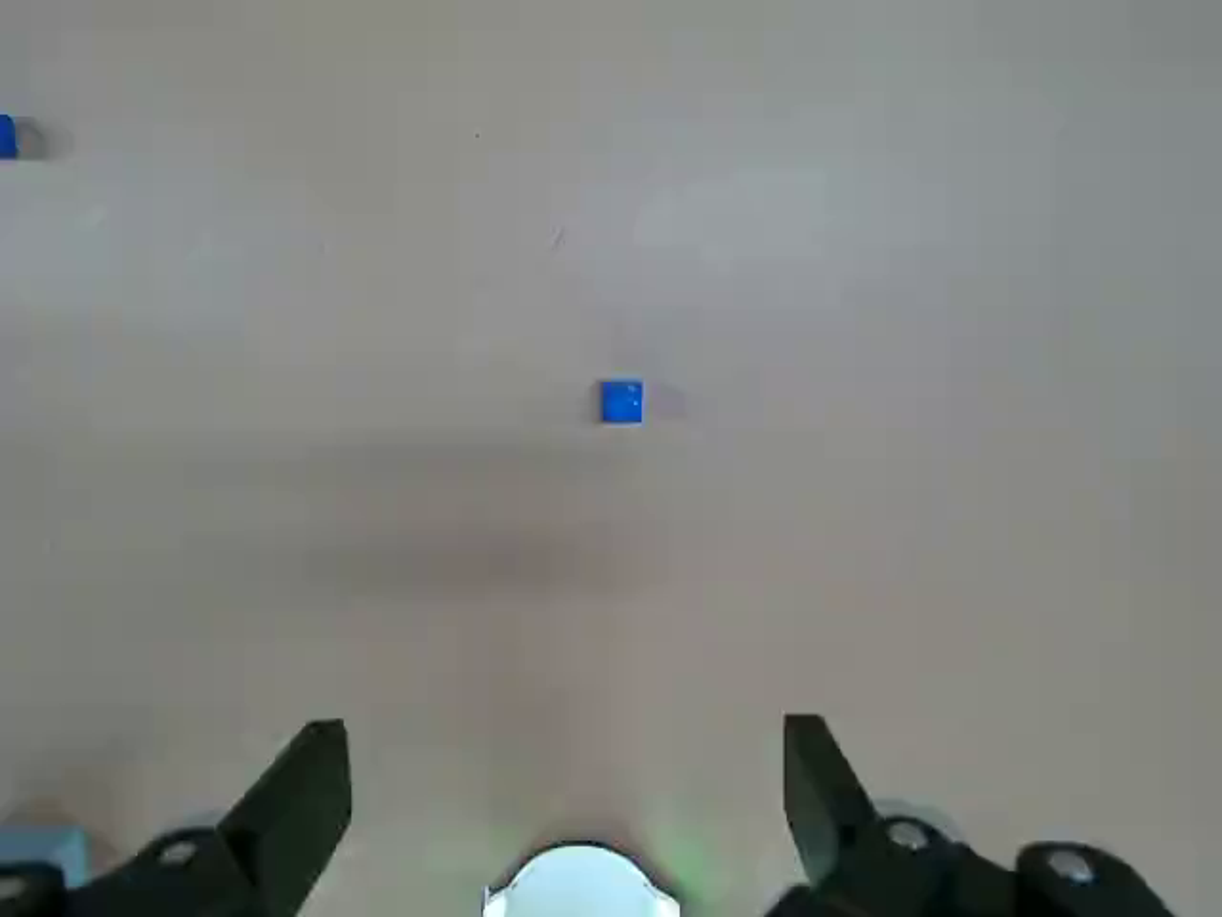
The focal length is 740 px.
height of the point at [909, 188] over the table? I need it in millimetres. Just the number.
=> 0
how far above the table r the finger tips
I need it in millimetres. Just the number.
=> 472
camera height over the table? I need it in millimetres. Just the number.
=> 614
